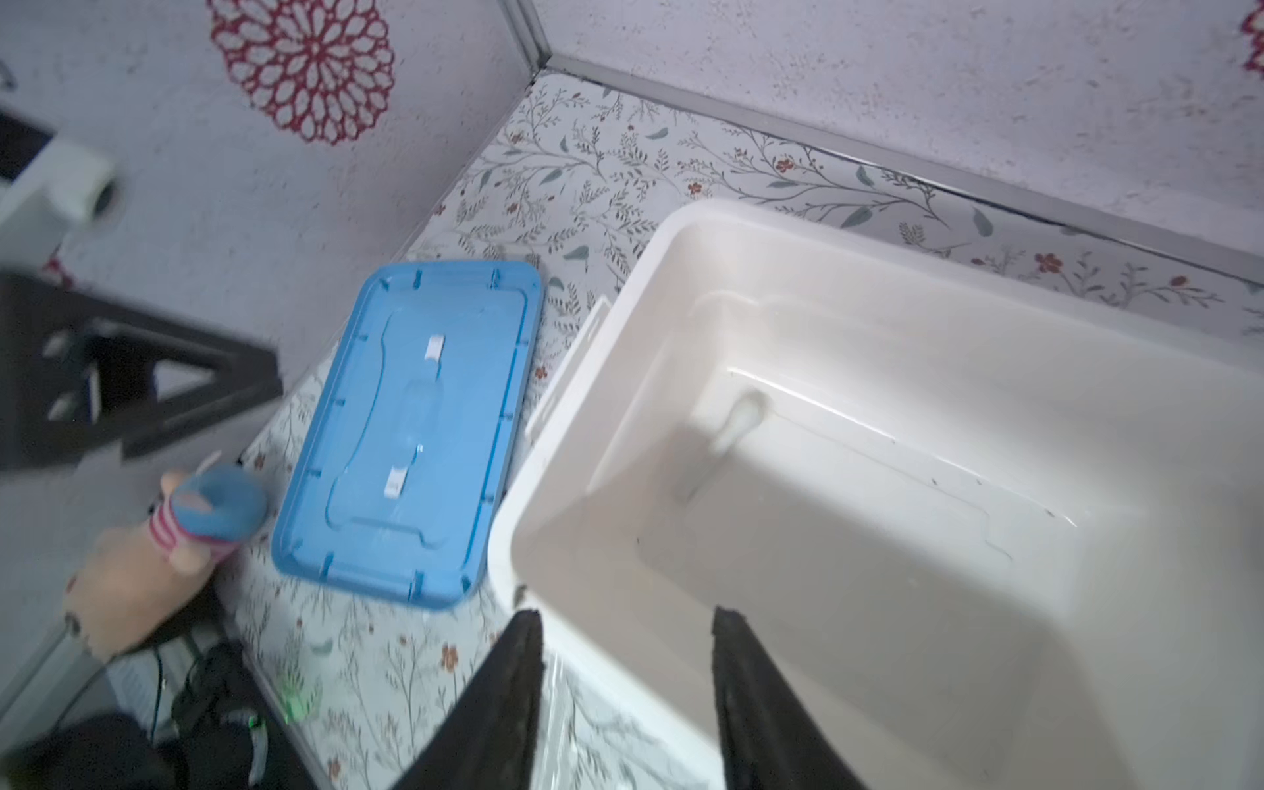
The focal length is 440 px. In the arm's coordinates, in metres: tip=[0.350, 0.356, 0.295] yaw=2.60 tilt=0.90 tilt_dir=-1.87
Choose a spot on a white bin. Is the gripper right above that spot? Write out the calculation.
White bin: at (581, 445)
Spot straight below the gripper: (729, 596)
Error right in the image ≈ -0.062 m
Error up in the image ≈ 0.077 m
Image right, in the arm's axes = (cos(yaw), sin(yaw)) = (cos(2.60), sin(2.60)) = (-0.857, 0.516)
Image up, in the arm's axes = (-sin(yaw), cos(yaw)) = (-0.516, -0.857)
Move = error right * image right + error up * image up = -0.062 * (-0.857, 0.516) + 0.077 * (-0.516, -0.857) = (0.013, -0.098) m
Target = tip + move = (0.350, 0.356) + (0.013, -0.098) = (0.363, 0.258) m
Length of the move = sqrt(0.013^2 + (-0.098)^2) = 0.099 m
Lined up (within 0.02 m)? 0.099 >= 0.02, so no
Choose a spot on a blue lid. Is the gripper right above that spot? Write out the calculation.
Blue lid: at (410, 432)
Spot straight below the gripper: (729, 596)
Error right in the image ≈ -0.313 m
Error up in the image ≈ 0.149 m
Image right, in the arm's axes = (cos(yaw), sin(yaw)) = (cos(2.60), sin(2.60)) = (-0.857, 0.516)
Image up, in the arm's axes = (-sin(yaw), cos(yaw)) = (-0.516, -0.857)
Move = error right * image right + error up * image up = -0.313 * (-0.857, 0.516) + 0.149 * (-0.516, -0.857) = (0.191, -0.289) m
Target = tip + move = (0.350, 0.356) + (0.191, -0.289) = (0.541, 0.067) m
Length of the move = sqrt(0.191^2 + (-0.289)^2) = 0.346 m
Lined up (within 0.02 m)? 0.346 >= 0.02, so no
